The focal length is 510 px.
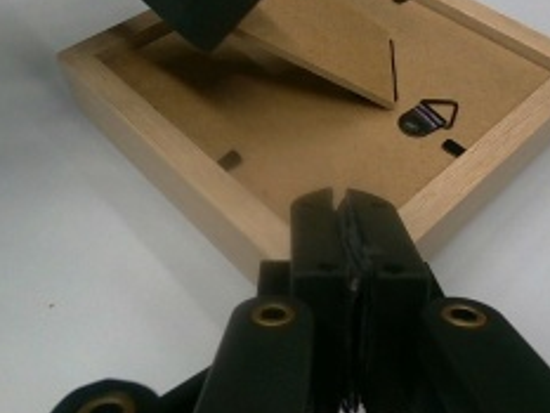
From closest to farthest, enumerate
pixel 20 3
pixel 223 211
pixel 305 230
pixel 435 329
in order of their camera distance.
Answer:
pixel 435 329
pixel 305 230
pixel 223 211
pixel 20 3

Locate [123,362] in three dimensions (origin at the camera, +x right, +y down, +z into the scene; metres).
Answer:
(-0.038, 0.040, 0.130)

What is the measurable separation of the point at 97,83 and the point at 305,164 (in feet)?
0.227

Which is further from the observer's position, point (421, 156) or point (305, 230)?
point (421, 156)

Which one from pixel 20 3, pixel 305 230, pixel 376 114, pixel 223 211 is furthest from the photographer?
pixel 20 3

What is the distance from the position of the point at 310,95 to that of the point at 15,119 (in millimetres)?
110

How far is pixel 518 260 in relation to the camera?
0.145 m

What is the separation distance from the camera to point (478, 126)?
0.461 ft

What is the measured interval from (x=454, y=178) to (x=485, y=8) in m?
0.079

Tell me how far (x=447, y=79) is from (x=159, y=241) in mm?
99

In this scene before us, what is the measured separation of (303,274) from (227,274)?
7.4 centimetres

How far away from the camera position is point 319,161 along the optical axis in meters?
0.126

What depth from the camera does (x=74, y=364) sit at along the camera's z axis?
13.0 centimetres

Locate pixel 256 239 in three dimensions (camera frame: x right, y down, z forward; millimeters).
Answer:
(-4, 7, 114)

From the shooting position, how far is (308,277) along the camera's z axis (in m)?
0.073

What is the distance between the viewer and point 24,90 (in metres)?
0.194

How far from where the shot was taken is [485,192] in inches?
5.27

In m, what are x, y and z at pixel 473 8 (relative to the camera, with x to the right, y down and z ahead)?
(0.066, -0.066, 0.169)

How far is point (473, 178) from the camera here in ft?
0.412

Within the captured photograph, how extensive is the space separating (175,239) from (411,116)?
7.7 cm

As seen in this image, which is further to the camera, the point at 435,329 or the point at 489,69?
the point at 489,69

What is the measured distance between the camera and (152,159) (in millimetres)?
143

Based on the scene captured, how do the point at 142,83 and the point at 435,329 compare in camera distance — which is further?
the point at 142,83
